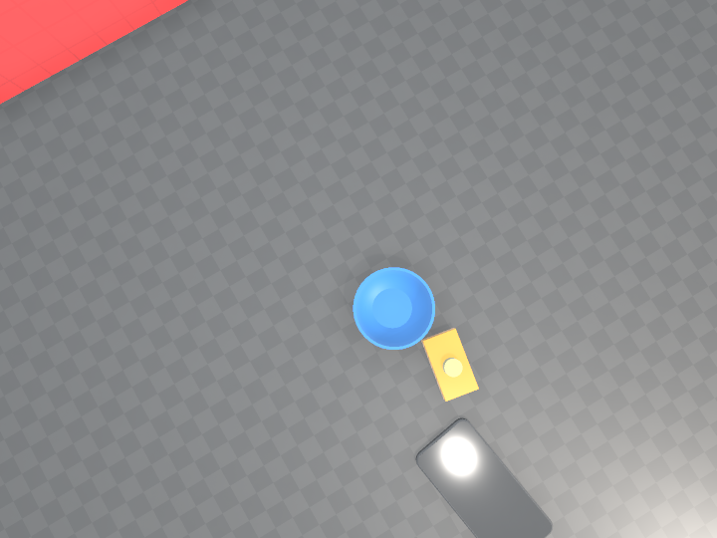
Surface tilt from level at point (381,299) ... 1°
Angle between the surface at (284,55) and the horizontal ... 0°
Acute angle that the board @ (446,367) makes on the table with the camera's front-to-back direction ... 19°
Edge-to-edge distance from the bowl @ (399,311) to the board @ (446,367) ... 0.4 in
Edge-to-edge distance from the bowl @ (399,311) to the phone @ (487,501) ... 3.9 in
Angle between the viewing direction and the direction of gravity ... 5°
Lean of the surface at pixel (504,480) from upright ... 90°
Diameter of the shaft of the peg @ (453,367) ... 0.8 in
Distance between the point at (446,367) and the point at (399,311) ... 3.1 in
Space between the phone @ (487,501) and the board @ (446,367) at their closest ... 1.0 in
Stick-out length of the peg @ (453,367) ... 0.4 in
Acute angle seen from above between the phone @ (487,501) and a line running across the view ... 50°
